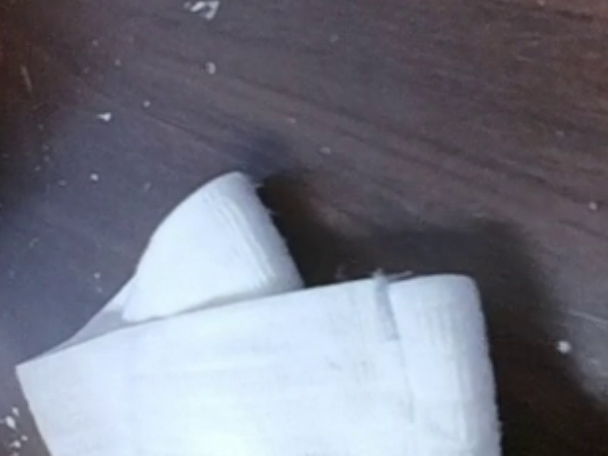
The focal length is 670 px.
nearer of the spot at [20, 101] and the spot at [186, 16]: spot at [186, 16]
